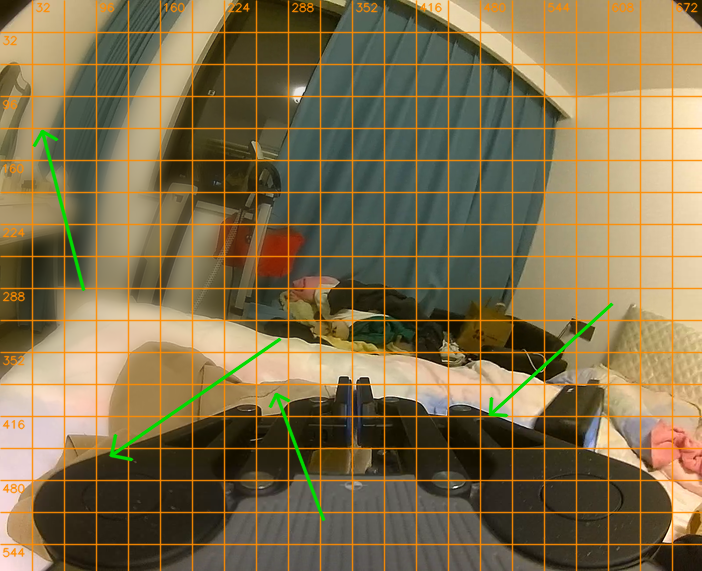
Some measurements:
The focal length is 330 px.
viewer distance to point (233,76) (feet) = 5.1
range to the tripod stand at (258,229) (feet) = 3.9
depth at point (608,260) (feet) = 4.9
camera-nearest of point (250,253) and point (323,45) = point (250,253)
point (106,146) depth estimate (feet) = 4.3
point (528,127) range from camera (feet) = 6.2
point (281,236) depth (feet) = 4.3
